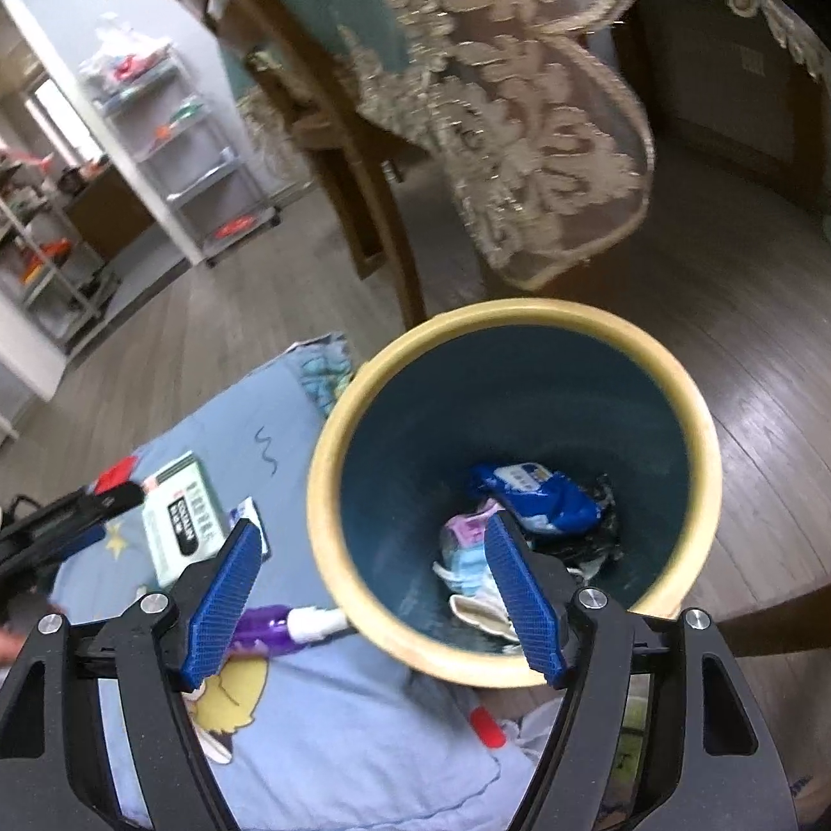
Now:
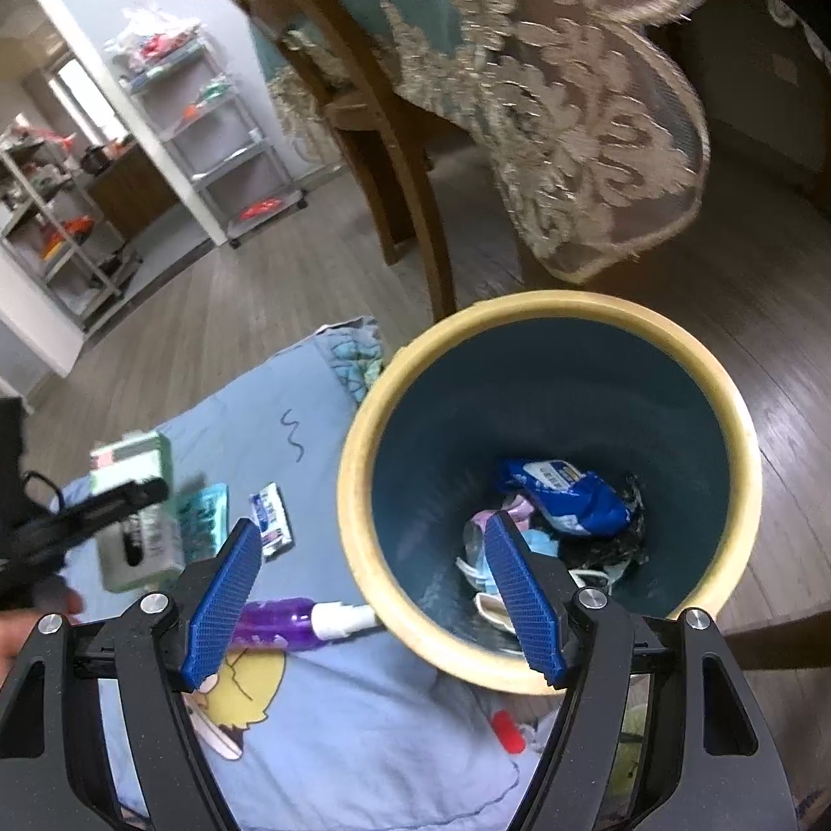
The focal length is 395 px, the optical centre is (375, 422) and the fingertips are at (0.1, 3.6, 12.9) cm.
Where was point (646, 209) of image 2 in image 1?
[594, 215]
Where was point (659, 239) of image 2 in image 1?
[609, 242]
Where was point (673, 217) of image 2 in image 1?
[622, 220]
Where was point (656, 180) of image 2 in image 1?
[601, 186]
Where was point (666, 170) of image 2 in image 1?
[611, 175]
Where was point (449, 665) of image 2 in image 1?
[427, 666]
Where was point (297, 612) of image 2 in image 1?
[274, 618]
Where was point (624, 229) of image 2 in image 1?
[574, 235]
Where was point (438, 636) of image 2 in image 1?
[413, 637]
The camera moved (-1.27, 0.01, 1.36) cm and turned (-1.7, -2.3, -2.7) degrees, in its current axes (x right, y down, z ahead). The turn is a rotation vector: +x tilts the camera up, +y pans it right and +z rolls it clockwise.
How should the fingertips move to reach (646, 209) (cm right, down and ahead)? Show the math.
Match in image 1: (594, 215)
Lens distortion: too large to triangulate
Estimated depth ≈ 16.4 cm
Right of the camera ≈ 15.8 cm
Down from the camera ≈ -12.4 cm
From the fingertips = (right, down, depth) − fingertips = (15.8, -12.4, 16.4) − (0.1, 3.6, 12.9) = (15.7, -16.0, 3.5) cm
Would closing now pinch that exact spot? no
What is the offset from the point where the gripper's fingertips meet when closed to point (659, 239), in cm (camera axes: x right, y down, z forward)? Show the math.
Match in image 1: (609, 242)
Lens distortion: too large to triangulate
Estimated depth ≈ 17.7 cm
Right of the camera ≈ 17.5 cm
Down from the camera ≈ -11.3 cm
From the fingertips = (right, down, depth) − fingertips = (17.5, -11.3, 17.7) − (0.1, 3.6, 12.9) = (17.4, -14.9, 4.8) cm
Would closing now pinch that exact spot? no
